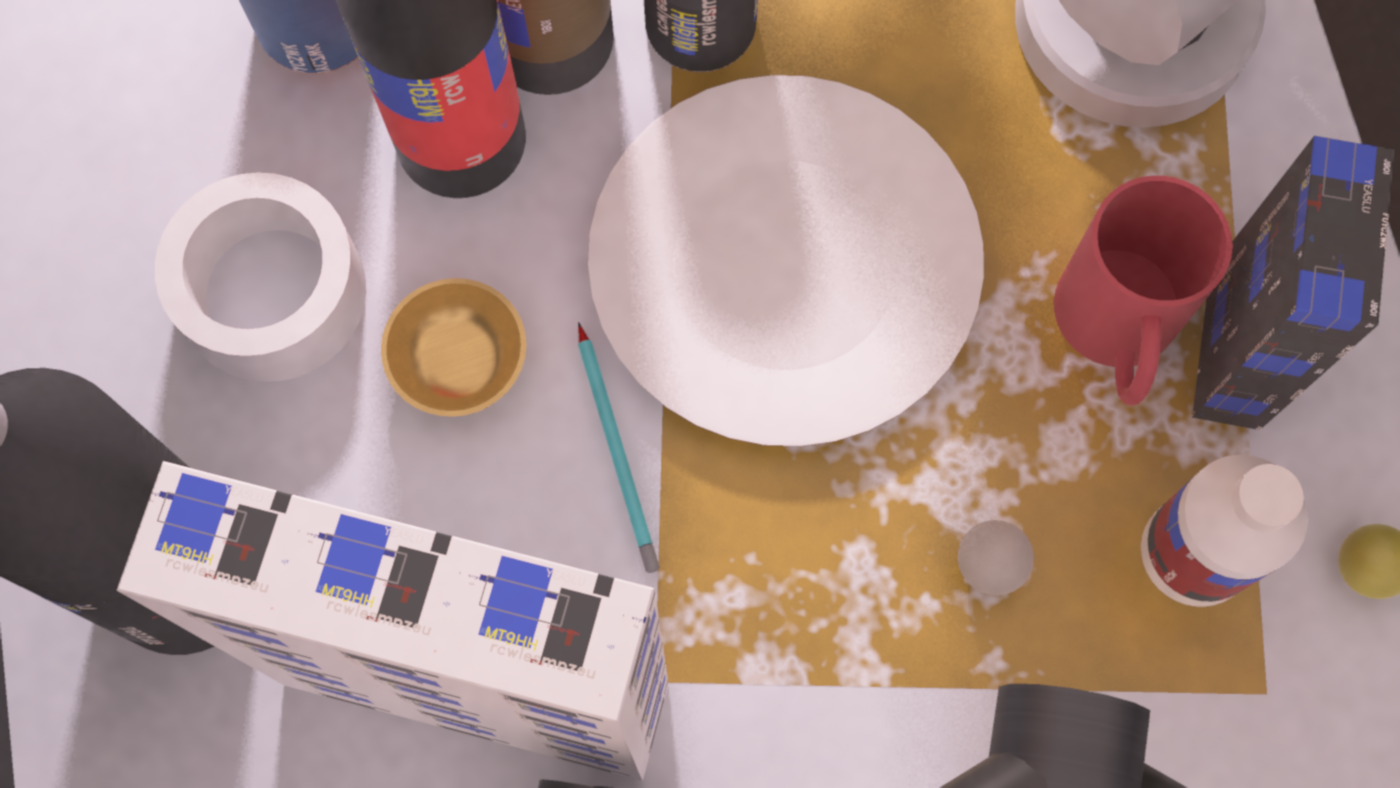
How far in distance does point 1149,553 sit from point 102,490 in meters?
0.534

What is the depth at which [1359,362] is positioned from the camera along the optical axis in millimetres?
995

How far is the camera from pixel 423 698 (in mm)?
788

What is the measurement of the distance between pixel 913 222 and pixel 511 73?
0.790 ft

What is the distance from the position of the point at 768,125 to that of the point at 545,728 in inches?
16.03

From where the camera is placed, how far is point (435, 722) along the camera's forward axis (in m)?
0.914

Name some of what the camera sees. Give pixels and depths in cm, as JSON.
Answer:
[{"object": "bottle", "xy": [1225, 530], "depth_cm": 85.8}, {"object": "bowl", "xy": [453, 347], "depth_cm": 99.5}]

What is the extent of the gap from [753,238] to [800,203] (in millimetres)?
35

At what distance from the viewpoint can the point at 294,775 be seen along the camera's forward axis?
0.932m

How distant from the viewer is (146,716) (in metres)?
0.941

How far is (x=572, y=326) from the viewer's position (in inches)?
39.46

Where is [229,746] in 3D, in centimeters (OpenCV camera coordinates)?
(-24.8, 18.5, 93.6)

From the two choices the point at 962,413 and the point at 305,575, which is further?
the point at 962,413

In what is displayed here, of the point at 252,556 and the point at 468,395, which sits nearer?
the point at 252,556

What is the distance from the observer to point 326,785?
93.0 cm

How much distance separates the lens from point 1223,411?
96.5 centimetres

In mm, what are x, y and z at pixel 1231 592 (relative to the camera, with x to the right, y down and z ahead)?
(274, 102, 918)

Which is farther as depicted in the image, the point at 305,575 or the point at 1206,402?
the point at 1206,402
